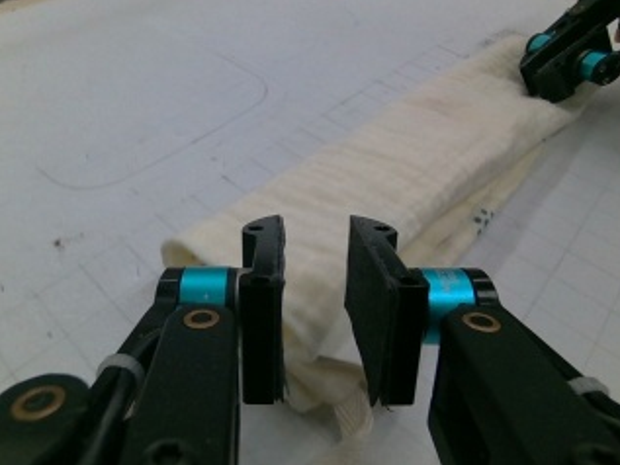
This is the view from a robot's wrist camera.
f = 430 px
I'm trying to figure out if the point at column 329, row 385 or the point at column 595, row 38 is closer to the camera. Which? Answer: Looking at the point at column 329, row 385 and the point at column 595, row 38, what sits nearer the lens is the point at column 329, row 385.
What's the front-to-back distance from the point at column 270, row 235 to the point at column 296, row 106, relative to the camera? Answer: The front-to-back separation from the point at column 270, row 235 back to the point at column 296, row 106 is 16.8 cm.
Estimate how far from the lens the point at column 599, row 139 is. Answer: The point at column 599, row 139 has a depth from the camera of 26.7 cm.
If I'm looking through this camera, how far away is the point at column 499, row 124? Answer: Seen from the camera, the point at column 499, row 124 lies at a depth of 22.9 cm.
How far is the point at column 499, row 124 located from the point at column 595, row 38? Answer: The point at column 499, row 124 and the point at column 595, row 38 are 8.0 cm apart.
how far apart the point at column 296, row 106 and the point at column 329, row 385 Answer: Measured point to point, the point at column 296, row 106 and the point at column 329, row 385 are 17.9 cm apart.
